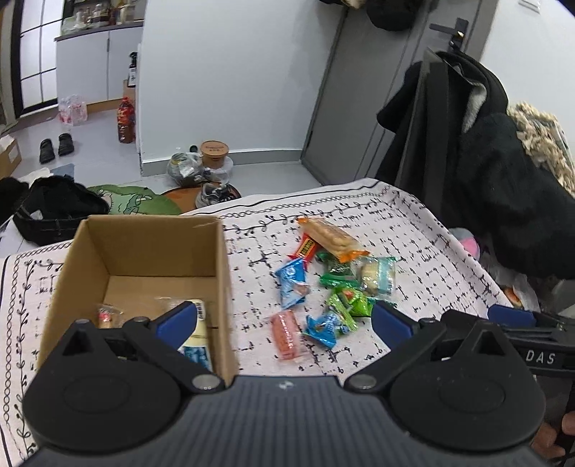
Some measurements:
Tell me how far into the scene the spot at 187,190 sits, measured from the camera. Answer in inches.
~45.2 inches
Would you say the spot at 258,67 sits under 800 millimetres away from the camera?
no
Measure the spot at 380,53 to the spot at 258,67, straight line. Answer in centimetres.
~57.3 centimetres
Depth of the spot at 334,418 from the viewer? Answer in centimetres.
~4.7 centimetres
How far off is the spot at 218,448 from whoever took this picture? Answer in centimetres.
~3.8 centimetres
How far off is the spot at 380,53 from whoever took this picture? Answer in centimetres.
~90.6 centimetres
